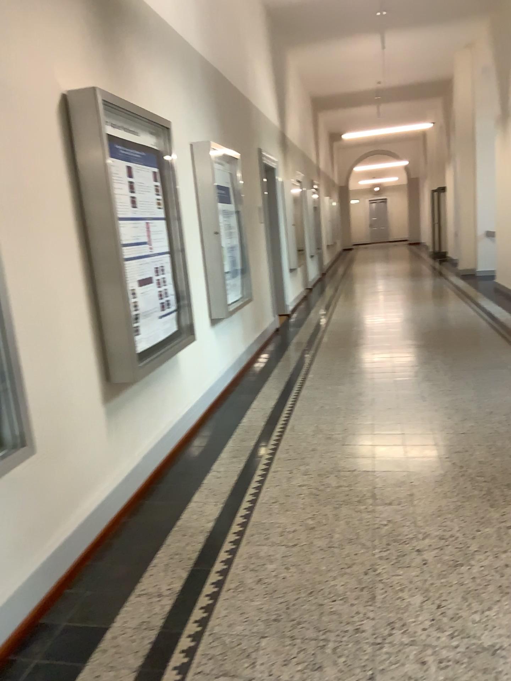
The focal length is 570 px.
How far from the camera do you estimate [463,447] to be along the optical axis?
354 cm

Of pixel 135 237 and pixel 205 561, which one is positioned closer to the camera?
pixel 205 561

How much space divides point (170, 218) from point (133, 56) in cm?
103

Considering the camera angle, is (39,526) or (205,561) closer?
(39,526)

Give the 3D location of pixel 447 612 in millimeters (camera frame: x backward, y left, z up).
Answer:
(-2125, -713, -1024)

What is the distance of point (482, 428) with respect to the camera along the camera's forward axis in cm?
380

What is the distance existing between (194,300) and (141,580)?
2.34 meters

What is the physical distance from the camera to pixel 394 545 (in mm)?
2576

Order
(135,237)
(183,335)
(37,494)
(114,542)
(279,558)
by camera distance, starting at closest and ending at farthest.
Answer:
(37,494)
(279,558)
(114,542)
(135,237)
(183,335)

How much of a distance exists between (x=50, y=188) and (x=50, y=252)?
298mm

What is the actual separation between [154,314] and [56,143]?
1212 mm

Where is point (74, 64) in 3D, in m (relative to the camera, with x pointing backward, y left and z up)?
(-2.86, 0.92, 1.38)

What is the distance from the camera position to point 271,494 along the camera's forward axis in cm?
315

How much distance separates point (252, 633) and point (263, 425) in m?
2.18

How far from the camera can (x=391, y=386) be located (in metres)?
4.90

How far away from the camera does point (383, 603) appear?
219cm

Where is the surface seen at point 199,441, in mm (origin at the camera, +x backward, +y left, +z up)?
(-4090, 410, -743)

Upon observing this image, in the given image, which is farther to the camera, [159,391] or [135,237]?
[159,391]

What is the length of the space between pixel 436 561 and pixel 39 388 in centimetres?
186

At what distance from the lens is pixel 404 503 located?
294cm

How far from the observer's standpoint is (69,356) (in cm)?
268

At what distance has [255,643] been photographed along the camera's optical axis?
80.4 inches

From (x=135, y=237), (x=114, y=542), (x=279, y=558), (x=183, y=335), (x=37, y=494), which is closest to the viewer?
(x=37, y=494)
